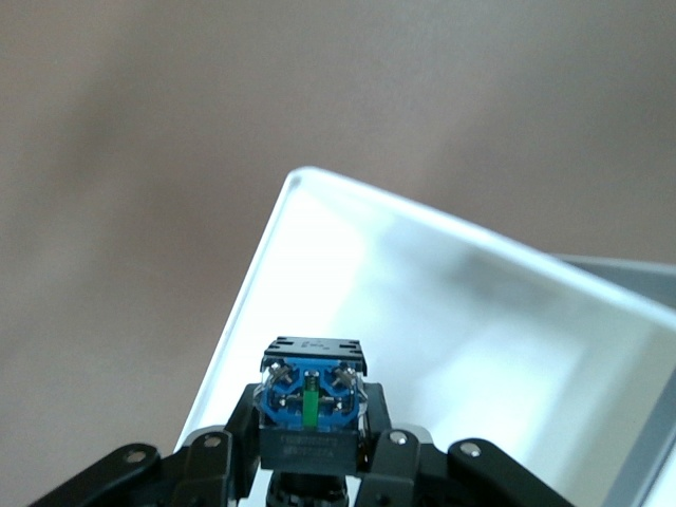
**Question:** I want to know how far the point near <313, 412> is from pixel <499, 260>. (in centimetres) Tell me briefly.
**Answer:** Looks like 18.6 centimeters.

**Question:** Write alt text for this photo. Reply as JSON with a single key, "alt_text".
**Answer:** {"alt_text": "A black robot gripper holding a clear and blue component with a green strip, above a white bin on a plain brownish surface."}

**Question:** What is the distance between the camera and the point near <313, 412> (centimetres)? Tell me briefly.
**Answer:** About 13.0 centimeters.

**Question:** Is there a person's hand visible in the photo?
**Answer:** No, there's no hand in view.

**Question:** Calculate the distance from pixel <101, 180> to pixel <602, 205>. (in centimetres) Answer in a sentence.
**Answer:** They're about 50.5 centimeters apart.

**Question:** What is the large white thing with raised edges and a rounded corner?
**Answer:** It is a white plastic bin or tray.

**Question:** depth of pixel <602, 205>
(in centimetres) Tell me briefly.
**Answer:** Somewhere near 39.9 centimeters.

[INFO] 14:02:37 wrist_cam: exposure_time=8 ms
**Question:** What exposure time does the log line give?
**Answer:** The log line gives an exposure time of 8 ms.

